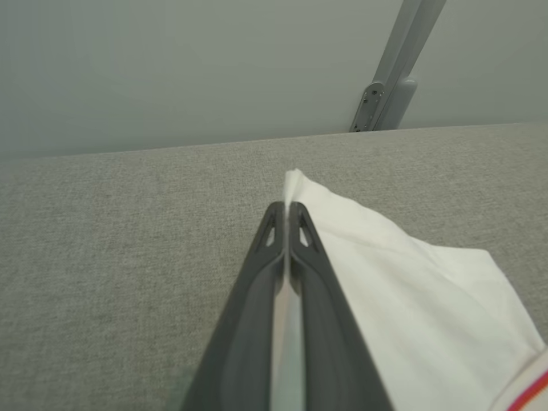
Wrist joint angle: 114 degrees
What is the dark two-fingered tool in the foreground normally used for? It is used for gripping and picking up objects.
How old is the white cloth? Can't tell from the photo.
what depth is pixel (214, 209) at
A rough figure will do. 16 cm
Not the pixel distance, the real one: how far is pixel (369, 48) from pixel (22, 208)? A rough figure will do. 45 cm
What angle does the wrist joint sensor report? 114 degrees
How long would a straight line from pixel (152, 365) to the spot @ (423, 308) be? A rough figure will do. 12 cm
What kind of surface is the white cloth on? The white cloth is on a grey, textured surface.
